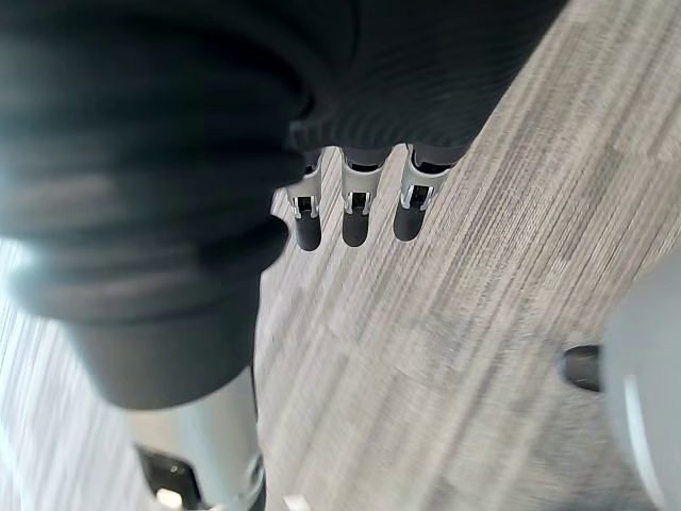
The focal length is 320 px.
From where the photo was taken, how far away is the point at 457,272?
1.928 ft

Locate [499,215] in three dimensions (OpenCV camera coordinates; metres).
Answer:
(0.288, -0.093, 0.559)

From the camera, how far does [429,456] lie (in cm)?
59.4

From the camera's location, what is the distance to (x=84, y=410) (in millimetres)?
1206

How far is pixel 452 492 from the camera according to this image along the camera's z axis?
572 millimetres

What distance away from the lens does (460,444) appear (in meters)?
0.570

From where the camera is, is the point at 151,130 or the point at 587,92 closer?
the point at 151,130

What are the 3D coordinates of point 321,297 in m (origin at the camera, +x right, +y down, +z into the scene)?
(-0.025, 0.064, 0.725)

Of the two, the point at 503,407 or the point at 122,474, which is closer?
the point at 503,407

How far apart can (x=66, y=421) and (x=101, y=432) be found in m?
0.278

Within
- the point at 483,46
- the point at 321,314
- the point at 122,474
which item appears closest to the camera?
the point at 483,46

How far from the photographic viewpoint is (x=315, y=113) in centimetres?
6.9

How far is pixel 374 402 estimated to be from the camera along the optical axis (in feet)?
2.141

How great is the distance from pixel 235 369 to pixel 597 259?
1.971 feet

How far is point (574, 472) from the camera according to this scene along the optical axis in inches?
19.32

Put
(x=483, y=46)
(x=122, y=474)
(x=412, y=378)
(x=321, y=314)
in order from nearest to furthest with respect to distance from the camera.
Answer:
(x=483, y=46) → (x=412, y=378) → (x=321, y=314) → (x=122, y=474)

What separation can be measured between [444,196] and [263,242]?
600 mm

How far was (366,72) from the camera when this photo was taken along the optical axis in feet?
0.207

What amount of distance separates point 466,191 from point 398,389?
395 millimetres

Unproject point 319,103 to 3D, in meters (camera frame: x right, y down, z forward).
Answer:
(-0.003, -0.034, 0.066)

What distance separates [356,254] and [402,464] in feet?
1.371

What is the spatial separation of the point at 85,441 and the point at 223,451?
1551mm

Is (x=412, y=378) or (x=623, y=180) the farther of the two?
(x=412, y=378)
